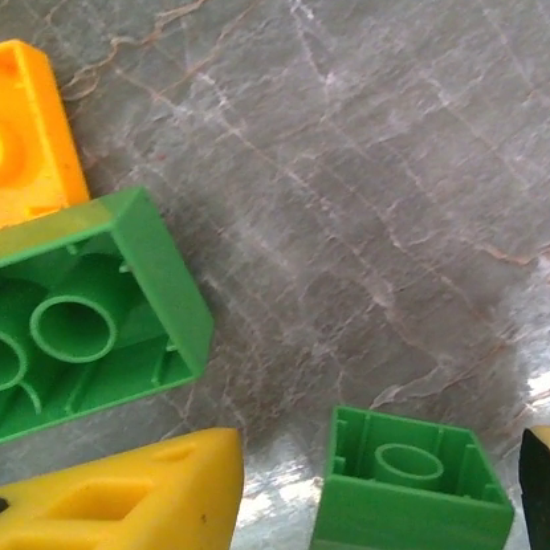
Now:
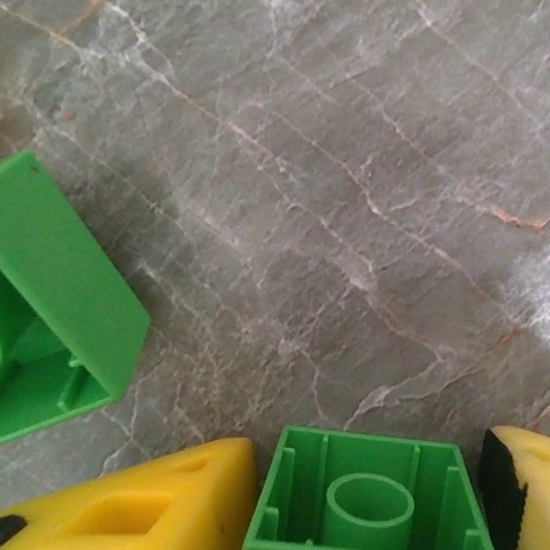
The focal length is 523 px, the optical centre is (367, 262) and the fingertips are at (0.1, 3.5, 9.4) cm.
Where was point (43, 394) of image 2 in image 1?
[132, 373]
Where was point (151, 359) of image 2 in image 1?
[210, 354]
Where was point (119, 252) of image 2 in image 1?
[190, 266]
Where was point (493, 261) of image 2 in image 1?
[487, 289]
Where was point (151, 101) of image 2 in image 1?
[226, 149]
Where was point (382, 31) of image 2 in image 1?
[410, 107]
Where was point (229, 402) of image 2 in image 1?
[269, 393]
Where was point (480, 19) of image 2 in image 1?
[484, 103]
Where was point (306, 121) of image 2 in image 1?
[347, 171]
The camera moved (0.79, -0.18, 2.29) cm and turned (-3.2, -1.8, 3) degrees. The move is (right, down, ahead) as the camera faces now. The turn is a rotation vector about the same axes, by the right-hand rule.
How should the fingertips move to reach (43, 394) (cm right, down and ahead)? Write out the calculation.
In image 1: (132, 373)
Lens distortion: small
Without the rotation = (132, 373) rotated by (3.2, 1.8, -3) degrees = (159, 353)
Disparity in x = 159 − 43 = 116 px
Pixels from centre = 159 − 367 = -208 px
Depth = (focal length × move right − pixels from centre × move ahead) ÷ disparity = (523 × 0.79 − (-208) × 2.29) ÷ 116 = (413.17 − (-476.32)) ÷ 116 = 889.49 ÷ 116 = 7.7 cm
Right of the camera = (x − centre x) × depth ÷ focal length = (43 − 367) × 7.7 ÷ 523 = -4.8 cm
Down from the camera = (y − centre y) × depth ÷ focal length = (394 − 262) × 7.7 ÷ 523 = 1.9 cm
From the fingertips = (right, down, depth) − fingertips = (-4.8, 1.9, 7.7) − (0.1, 3.5, 9.4) = (-4.9, -1.6, -1.7) cm
Between the fingers? no
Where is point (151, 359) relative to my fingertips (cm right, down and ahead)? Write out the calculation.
In image 1: (210, 354)
Lens distortion: small
Without the rotation = (210, 354) rotated by (3.2, 1.8, -3) degrees = (233, 331)
Disparity in x = 233 − 151 = 82 px
Pixels from centre = 233 − 367 = -134 px
Depth = (focal length × move right − pixels from centre × move ahead) ÷ disparity = (523 × 0.79 − (-134) × 2.29) ÷ 82 = (413.17 − (-306.86)) ÷ 82 = 720.03 ÷ 82 = 8.8 cm
Right of the camera = (x − centre x) × depth ÷ focal length = (151 − 367) × 8.8 ÷ 523 = -3.6 cm
Down from the camera = (y − centre y) × depth ÷ focal length = (359 − 262) × 8.8 ÷ 523 = 1.6 cm
From the fingertips = (right, down, depth) − fingertips = (-3.6, 1.6, 8.8) − (0.1, 3.5, 9.4) = (-3.7, -1.9, -0.6) cm
Between the fingers? no
